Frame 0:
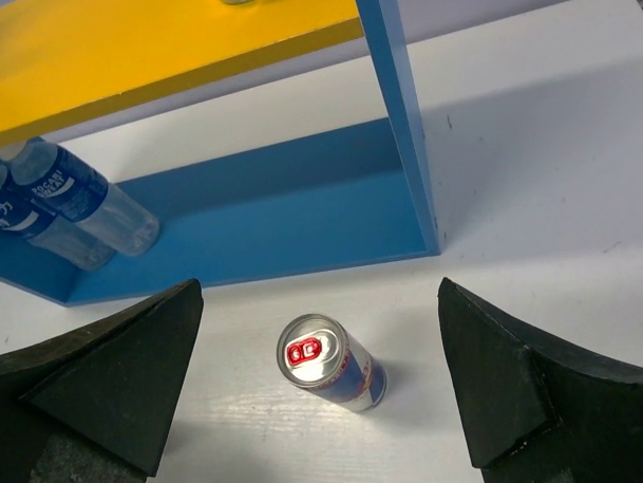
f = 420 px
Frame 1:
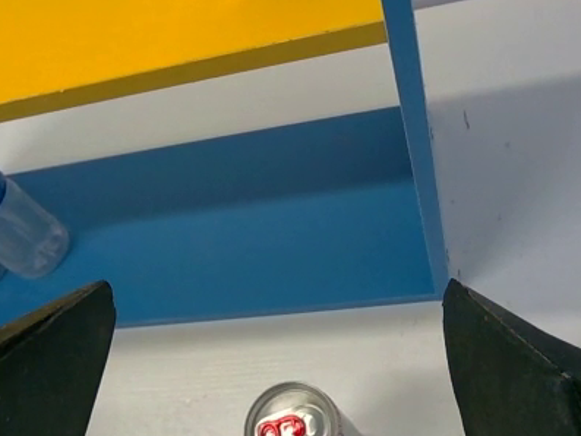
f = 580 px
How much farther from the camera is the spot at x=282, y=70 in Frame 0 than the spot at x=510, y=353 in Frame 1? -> 54.0 centimeters
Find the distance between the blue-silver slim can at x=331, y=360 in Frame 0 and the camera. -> 27.6 centimeters
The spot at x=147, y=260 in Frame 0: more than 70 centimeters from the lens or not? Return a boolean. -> False
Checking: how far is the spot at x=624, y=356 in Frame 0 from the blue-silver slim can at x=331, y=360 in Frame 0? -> 24.6 centimeters
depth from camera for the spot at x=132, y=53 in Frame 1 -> 26.8 centimeters
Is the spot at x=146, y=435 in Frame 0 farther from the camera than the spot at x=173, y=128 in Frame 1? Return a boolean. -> False
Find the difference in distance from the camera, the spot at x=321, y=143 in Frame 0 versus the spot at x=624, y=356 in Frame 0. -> 21.8 centimeters
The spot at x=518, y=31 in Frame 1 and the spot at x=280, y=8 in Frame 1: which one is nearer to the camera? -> The spot at x=280, y=8 in Frame 1
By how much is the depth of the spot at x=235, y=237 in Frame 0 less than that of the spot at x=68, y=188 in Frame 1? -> 10.3 centimeters
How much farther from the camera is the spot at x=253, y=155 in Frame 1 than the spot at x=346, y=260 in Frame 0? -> 12.0 centimeters
